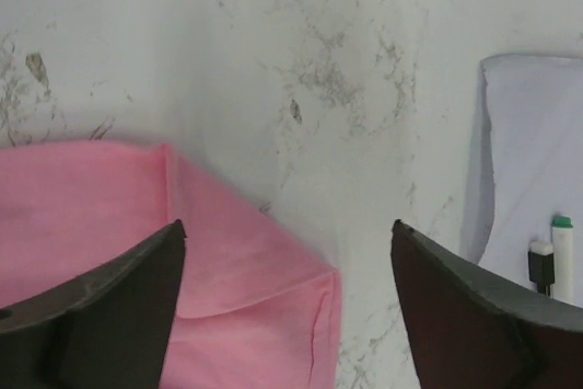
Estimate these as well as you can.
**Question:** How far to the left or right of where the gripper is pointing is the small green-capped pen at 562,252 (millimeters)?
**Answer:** Right 200 mm

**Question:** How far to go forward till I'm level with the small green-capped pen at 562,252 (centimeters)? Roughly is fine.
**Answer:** 8 cm

